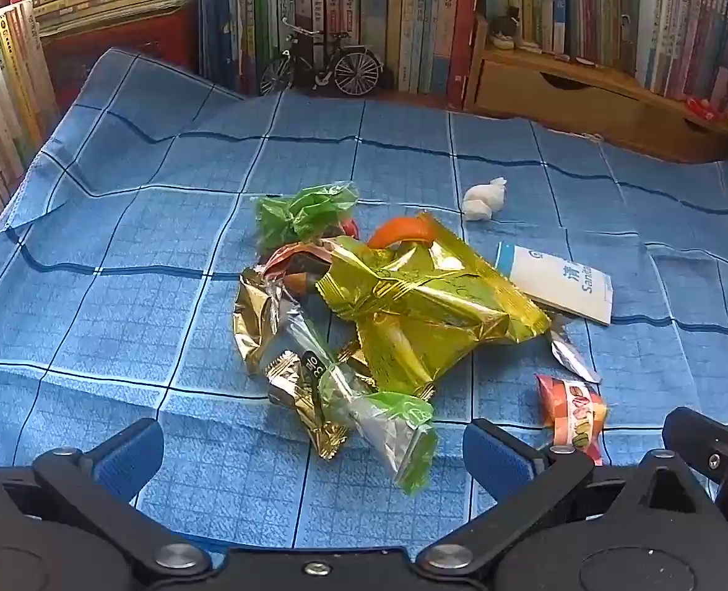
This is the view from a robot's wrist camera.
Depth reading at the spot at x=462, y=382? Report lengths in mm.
Roughly 323 mm.

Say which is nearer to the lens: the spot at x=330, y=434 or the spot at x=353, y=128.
The spot at x=330, y=434.

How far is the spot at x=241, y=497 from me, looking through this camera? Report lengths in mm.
Roughly 260 mm.

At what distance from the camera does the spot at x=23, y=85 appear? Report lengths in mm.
Roughly 427 mm.

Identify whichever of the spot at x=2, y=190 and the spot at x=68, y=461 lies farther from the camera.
The spot at x=2, y=190.

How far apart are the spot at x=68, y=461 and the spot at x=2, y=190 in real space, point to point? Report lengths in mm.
Roughly 518 mm.

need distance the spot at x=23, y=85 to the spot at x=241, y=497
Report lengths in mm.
Roughly 560 mm.

